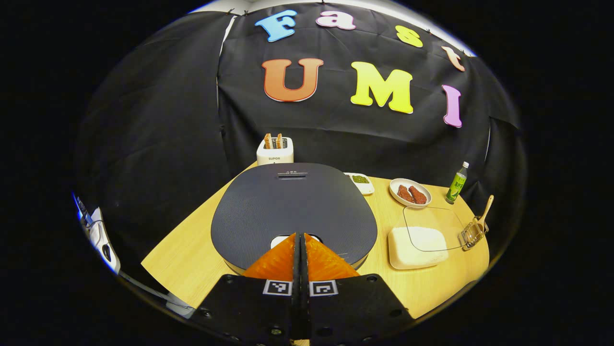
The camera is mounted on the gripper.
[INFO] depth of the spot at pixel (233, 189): 23.3 cm
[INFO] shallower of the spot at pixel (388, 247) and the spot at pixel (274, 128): The spot at pixel (388, 247)
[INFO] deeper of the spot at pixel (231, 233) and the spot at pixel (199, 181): The spot at pixel (199, 181)
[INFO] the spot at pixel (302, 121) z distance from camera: 69.3 cm
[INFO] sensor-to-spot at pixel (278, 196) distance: 22.3 cm
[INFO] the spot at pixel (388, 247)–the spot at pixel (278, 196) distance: 30.5 cm
